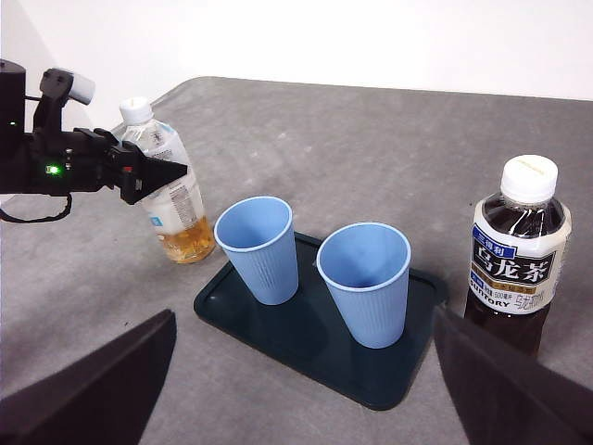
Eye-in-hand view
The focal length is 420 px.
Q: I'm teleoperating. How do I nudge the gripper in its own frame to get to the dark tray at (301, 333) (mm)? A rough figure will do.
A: 3 mm to the left, 201 mm down and 268 mm forward from the fingertips.
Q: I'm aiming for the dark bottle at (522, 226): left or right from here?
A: Right!
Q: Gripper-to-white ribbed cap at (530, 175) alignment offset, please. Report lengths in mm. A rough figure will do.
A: 139 mm to the right and 5 mm up to line up with the white ribbed cap at (530, 175).
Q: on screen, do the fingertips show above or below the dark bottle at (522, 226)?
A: The fingertips appear below the dark bottle at (522, 226) in the photo.
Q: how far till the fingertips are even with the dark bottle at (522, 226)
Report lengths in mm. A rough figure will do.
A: Around 143 mm forward.
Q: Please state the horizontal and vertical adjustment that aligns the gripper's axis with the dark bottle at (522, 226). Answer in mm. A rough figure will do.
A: The sideways and vertical offset from the gripper's axis to the dark bottle at (522, 226) is 138 mm to the right and 28 mm down.
